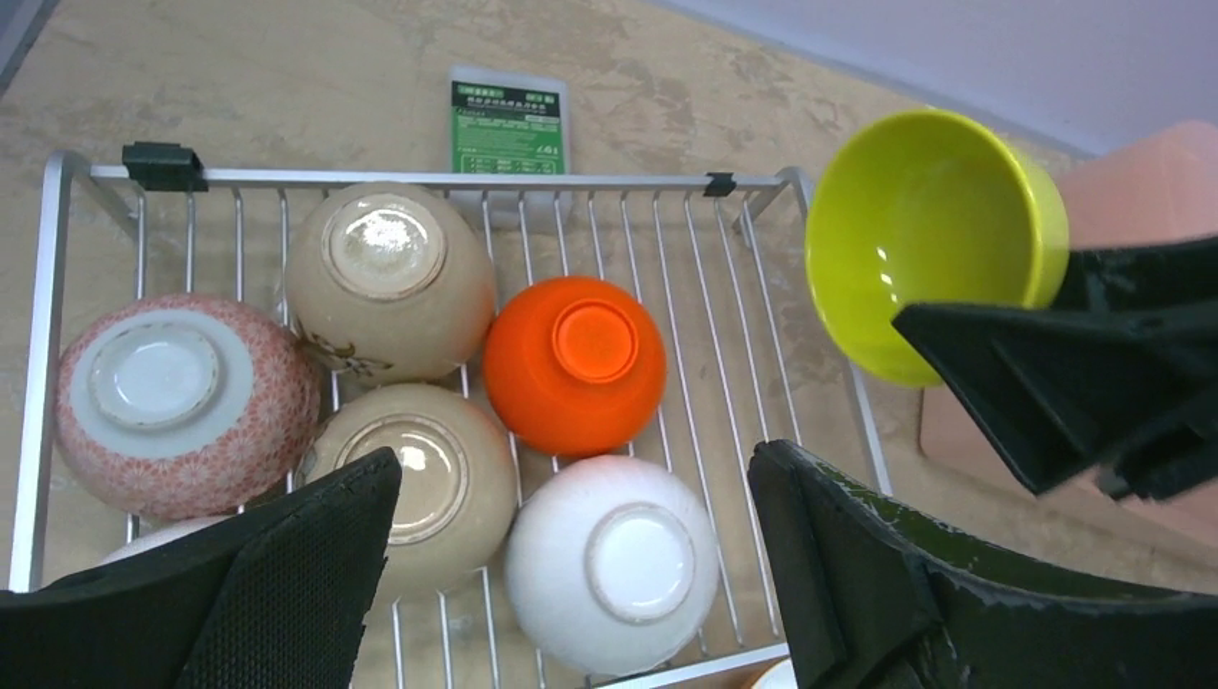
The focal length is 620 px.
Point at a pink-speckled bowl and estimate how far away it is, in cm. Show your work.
Pixel: (188, 391)
Edge pixels: (188, 294), (188, 517)
Size in the image = 517 − 294 = 223 px
Real size ≈ 10.3 cm
Depth = focal length × real size ÷ size in the image = 620 × 10.3 ÷ 223 = 28.6 cm
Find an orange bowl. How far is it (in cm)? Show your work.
Pixel: (572, 355)
Edge pixels: (483, 367), (665, 367)
Size in the image = 665 − 483 = 182 px
Real size ≈ 10.3 cm
Depth = focal length × real size ÷ size in the image = 620 × 10.3 ÷ 182 = 35.1 cm
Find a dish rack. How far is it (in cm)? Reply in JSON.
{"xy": [665, 236], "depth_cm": 47.7}
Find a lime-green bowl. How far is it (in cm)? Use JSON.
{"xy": [937, 214], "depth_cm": 27.0}
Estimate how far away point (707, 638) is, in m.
0.396
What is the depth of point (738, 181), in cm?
42.3
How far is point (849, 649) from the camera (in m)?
0.094
